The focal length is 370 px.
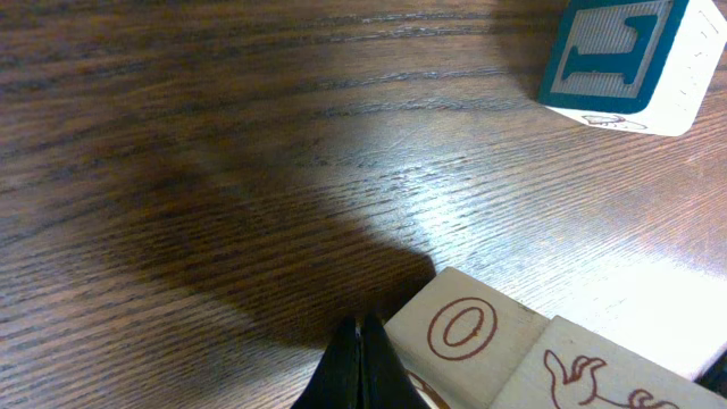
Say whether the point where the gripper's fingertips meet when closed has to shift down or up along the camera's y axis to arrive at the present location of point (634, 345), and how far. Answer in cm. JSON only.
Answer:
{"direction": "down", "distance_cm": 5.7}

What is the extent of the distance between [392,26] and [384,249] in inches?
2.10

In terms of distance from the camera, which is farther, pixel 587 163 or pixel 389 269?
pixel 587 163

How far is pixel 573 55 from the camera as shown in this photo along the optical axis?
0.338 feet

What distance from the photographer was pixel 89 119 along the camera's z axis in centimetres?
5.7

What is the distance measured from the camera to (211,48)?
0.063 meters

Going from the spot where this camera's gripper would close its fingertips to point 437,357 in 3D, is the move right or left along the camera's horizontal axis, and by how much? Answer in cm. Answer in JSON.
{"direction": "right", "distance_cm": 1.7}

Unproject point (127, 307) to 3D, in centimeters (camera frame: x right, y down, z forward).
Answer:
(-4.4, 1.9, 6.8)

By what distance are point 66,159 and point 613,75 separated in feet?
0.392

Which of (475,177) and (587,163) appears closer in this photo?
(475,177)

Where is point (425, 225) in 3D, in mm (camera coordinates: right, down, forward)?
(17, 6, 103)

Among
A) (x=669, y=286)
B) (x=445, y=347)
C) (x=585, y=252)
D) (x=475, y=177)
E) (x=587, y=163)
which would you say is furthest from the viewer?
(x=669, y=286)

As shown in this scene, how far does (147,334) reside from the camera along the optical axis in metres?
0.071

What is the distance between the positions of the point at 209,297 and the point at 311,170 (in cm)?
3.4

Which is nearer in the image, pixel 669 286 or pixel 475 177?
pixel 475 177

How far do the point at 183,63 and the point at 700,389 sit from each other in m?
0.108

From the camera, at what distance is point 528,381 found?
0.074m

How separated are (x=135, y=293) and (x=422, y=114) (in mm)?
72

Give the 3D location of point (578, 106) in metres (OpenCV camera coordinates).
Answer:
(0.059, -0.027, 0.100)

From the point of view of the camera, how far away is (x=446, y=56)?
9.0 centimetres

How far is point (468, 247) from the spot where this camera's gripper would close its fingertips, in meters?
0.044

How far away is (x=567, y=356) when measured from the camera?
0.077m

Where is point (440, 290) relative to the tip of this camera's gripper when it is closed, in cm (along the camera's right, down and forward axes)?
(2.1, -1.1, 0.3)

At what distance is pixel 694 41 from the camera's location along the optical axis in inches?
3.53

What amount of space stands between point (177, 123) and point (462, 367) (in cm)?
7.5

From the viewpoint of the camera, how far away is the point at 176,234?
6.9cm

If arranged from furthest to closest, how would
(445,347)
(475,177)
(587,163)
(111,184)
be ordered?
1. (587,163)
2. (475,177)
3. (445,347)
4. (111,184)
